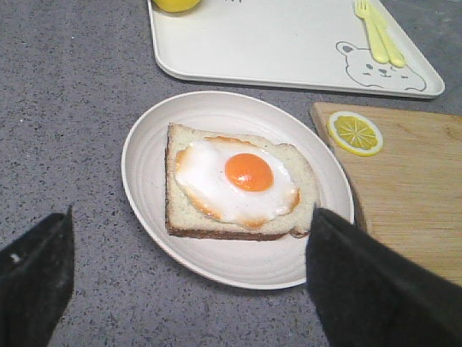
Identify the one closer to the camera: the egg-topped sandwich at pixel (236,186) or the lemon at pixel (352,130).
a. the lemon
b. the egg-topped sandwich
b

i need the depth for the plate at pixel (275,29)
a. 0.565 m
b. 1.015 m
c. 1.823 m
a

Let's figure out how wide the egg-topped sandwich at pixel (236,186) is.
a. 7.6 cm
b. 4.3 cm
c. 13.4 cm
c

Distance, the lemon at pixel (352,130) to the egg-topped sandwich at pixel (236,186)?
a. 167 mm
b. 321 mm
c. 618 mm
a

